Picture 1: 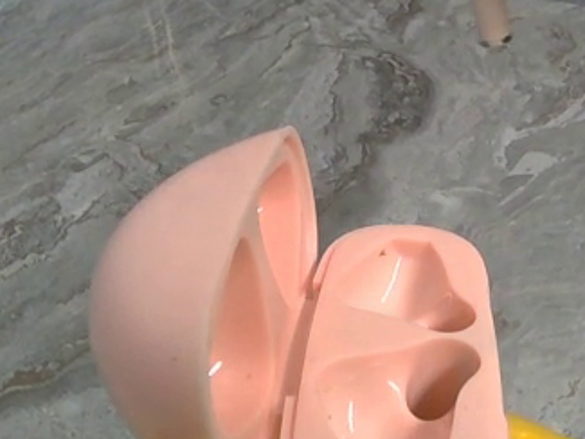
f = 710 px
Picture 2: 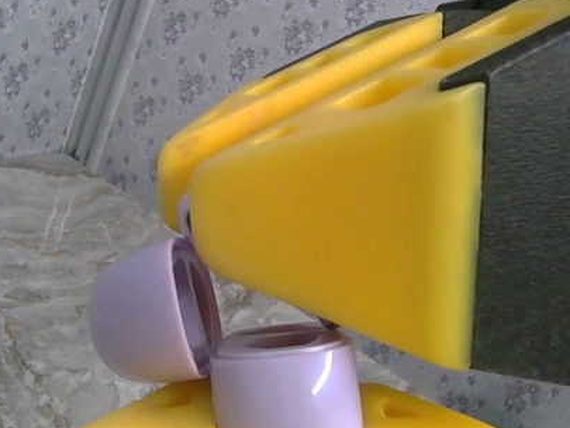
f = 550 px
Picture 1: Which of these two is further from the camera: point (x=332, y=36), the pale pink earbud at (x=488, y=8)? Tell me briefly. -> That would be point (x=332, y=36).
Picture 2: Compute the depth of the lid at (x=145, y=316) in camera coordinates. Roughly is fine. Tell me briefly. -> The camera is 0.08m from the lid at (x=145, y=316).
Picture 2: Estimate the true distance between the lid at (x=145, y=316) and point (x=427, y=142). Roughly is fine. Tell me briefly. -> My estimate is 0.05m.
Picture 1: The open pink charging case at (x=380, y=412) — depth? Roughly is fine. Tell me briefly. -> Maybe 0.07m.
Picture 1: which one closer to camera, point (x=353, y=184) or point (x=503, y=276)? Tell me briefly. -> Point (x=503, y=276) is closer.
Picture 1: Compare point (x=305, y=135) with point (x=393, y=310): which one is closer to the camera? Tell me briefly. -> It's point (x=393, y=310).
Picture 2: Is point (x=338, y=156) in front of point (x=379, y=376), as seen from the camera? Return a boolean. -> True
